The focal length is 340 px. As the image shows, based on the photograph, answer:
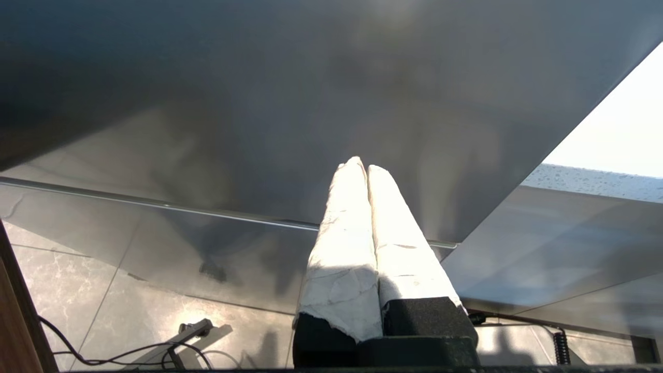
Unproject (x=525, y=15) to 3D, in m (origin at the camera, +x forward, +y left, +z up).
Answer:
(0.150, -0.087, 0.079)

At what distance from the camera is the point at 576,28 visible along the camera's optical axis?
0.152m

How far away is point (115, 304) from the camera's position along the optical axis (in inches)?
39.72

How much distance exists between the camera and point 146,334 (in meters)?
0.973

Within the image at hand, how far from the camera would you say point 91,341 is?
963mm

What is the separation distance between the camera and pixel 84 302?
1009 millimetres

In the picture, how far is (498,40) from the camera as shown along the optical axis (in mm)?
162

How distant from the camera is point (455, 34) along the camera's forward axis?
0.163 meters

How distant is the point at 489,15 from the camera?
152 mm

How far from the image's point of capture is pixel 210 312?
100.4 cm
